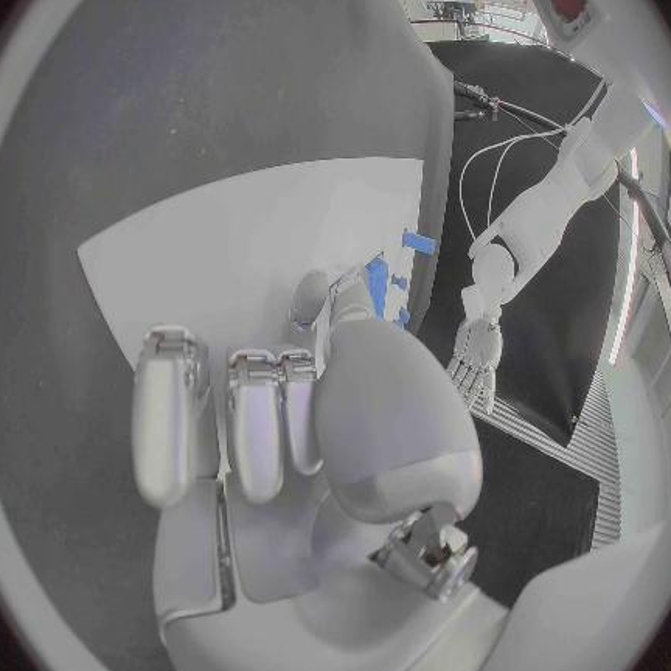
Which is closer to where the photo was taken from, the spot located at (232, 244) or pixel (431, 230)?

spot located at (232, 244)

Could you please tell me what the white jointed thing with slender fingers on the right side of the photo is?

A robot arm and hand

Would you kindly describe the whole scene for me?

A light-coloured robot hand is in the foreground, reaching over a white panel on a grey surface. A few small blue pieces lie near the right edge of the panel. On the right, another white robot arm with a fingered hand hangs over a dark area, with some cables nearby.

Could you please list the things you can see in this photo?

I can see a robot hand up close, a white panel, several small blue pieces, a grey surface, a second robot arm and hand, and some cables.

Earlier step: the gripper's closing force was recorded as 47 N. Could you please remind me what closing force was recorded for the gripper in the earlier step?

The recorded closing force was 47 N.

